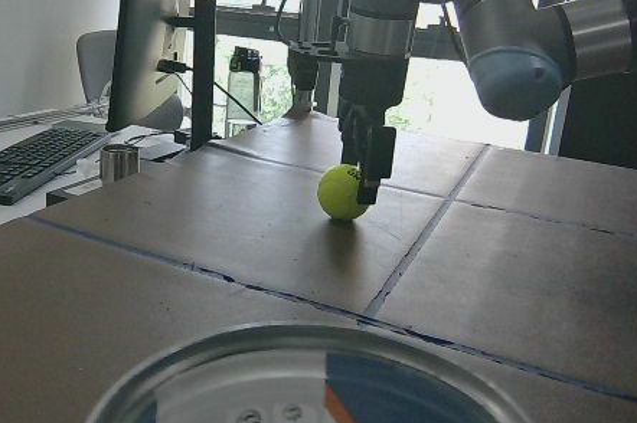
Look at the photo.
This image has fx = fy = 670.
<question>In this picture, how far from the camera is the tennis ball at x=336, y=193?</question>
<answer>80.0 cm</answer>
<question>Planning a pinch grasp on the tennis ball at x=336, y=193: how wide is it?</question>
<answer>5.0 cm</answer>
